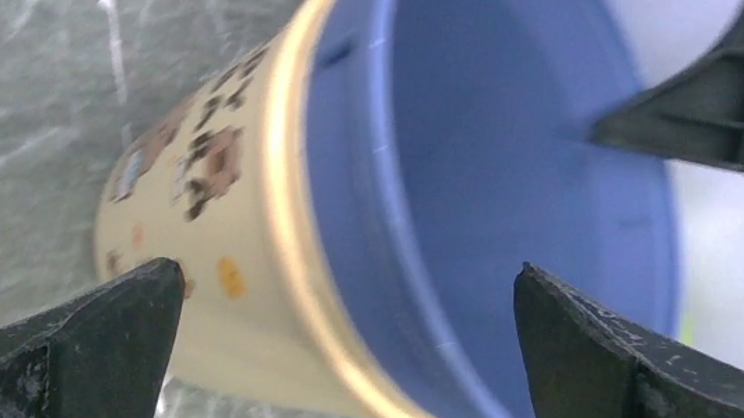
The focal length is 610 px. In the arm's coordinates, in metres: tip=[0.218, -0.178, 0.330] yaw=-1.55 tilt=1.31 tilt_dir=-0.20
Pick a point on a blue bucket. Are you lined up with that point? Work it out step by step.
Blue bucket: pixel (473, 59)
Spot straight below the gripper: (46, 359)
Error right in the image ≈ 0.159 m
Error up in the image ≈ 0.173 m
Image right, in the arm's axes = (cos(yaw), sin(yaw)) = (cos(-1.55), sin(-1.55)) = (0.021, -1.000)
Image up, in the arm's axes = (-sin(yaw), cos(yaw)) = (1.000, 0.021)
Move = error right * image right + error up * image up = 0.159 * (0.021, -1.000) + 0.173 * (1.000, 0.021) = (0.176, -0.155) m
New position = tip + move = (0.218, -0.178) + (0.176, -0.155) = (0.394, -0.333) m
Distance to move = sqrt(0.176^2 + (-0.155)^2) = 0.235 m
Lined up (within 0.02 m)? 0.235 >= 0.02, so no
